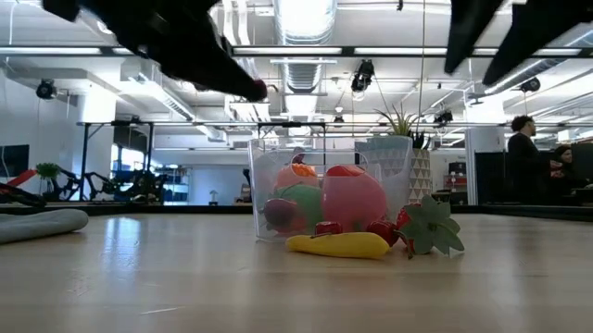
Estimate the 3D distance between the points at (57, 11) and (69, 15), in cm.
1.3
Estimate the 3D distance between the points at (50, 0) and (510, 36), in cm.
41.5
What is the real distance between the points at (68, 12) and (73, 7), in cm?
0.7
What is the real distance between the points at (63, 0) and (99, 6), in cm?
4.9
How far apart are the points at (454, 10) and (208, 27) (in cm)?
20.8
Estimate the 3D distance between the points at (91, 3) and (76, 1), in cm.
2.2
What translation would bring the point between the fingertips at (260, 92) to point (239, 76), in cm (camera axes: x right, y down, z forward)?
-1.8, -1.0, -1.6
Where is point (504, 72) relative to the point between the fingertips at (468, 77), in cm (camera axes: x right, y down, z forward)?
2.7, -0.2, -0.8
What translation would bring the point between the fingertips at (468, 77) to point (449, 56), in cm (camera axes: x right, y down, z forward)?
-2.3, -1.4, -1.1
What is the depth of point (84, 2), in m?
0.273
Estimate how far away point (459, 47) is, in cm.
25.1
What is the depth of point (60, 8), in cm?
28.7
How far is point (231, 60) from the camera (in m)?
0.274
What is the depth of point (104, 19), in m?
0.281
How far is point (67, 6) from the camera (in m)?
0.292
